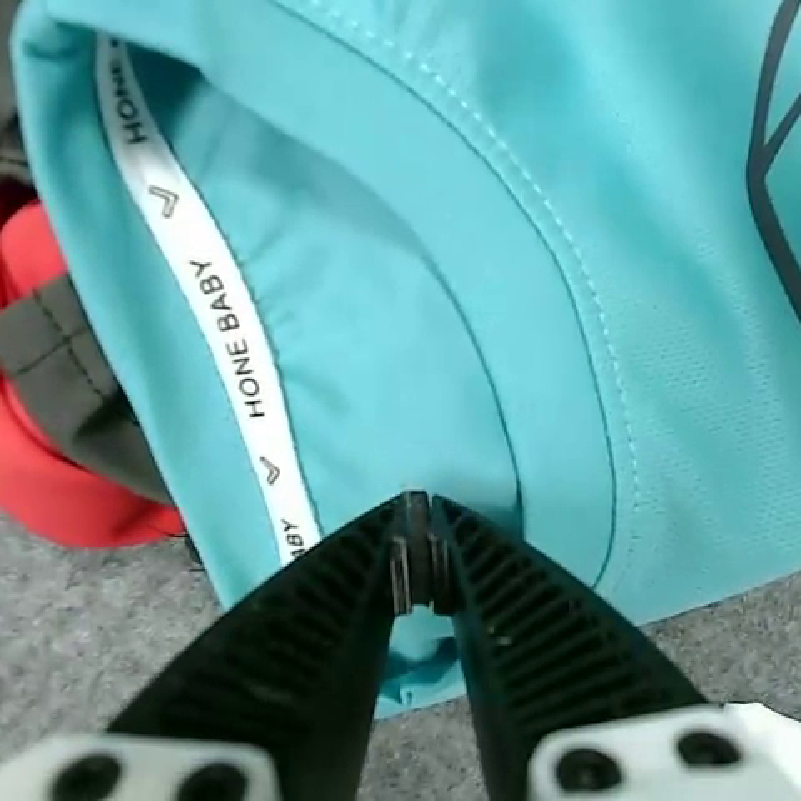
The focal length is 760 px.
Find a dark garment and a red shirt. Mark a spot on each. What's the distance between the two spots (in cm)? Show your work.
Dark garment: pixel (65, 351), depth ≈ 14.4 cm
Red shirt: pixel (37, 451), depth ≈ 15.8 cm
Difference in the image plane ≈ 2.4 cm
Depth difference = 15.8 - 14.4 = 1.4 cm
Straight-line distance = √(difference in the image plane² + depth difference²) = √(2.4² + 1.4²) = 2.8 cm
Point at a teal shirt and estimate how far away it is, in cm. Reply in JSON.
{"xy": [614, 302], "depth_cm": 14.3}
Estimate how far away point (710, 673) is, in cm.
23.6
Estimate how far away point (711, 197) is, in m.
0.14
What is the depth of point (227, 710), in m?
0.08
